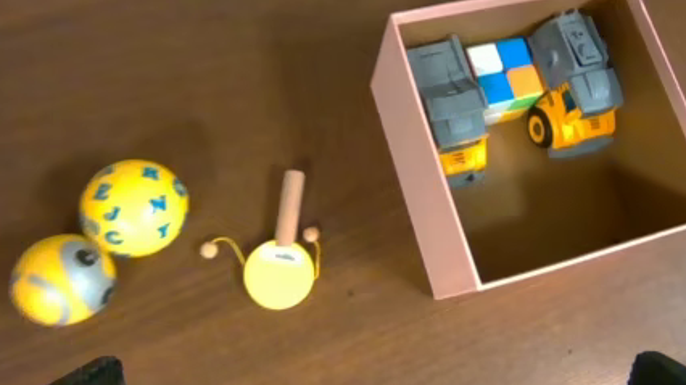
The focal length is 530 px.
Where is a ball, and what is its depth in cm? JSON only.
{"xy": [136, 195], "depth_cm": 32.8}
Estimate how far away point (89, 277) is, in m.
0.33
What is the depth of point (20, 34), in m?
0.41
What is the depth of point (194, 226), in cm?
39.0
